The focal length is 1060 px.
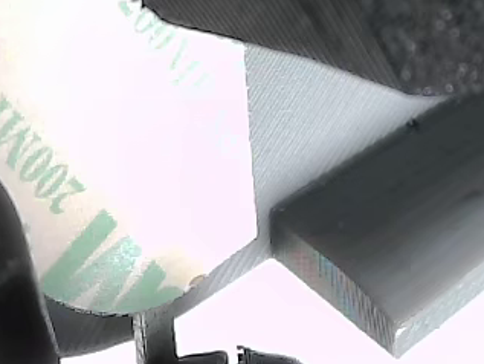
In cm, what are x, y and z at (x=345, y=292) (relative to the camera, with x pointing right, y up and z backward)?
(1.2, -1.2, -11.8)

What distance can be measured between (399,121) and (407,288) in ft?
0.081

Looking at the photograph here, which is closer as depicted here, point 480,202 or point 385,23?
point 385,23

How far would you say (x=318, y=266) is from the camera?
4.70 inches

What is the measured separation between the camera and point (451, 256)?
0.387ft

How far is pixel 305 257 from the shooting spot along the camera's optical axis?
0.121 m

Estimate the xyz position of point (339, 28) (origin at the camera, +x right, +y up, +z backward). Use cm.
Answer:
(0.6, 0.9, -6.3)

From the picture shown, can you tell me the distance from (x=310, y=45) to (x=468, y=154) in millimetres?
65

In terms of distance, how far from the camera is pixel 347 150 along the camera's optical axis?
4.95 inches

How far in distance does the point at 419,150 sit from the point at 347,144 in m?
0.010

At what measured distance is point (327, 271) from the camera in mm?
119

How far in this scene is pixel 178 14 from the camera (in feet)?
0.241

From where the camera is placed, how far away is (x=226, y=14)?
0.070m

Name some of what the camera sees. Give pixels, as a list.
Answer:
- liner-covered adhesive tape (86, 98)

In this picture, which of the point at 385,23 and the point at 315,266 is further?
the point at 315,266

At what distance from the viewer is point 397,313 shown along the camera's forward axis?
113 mm
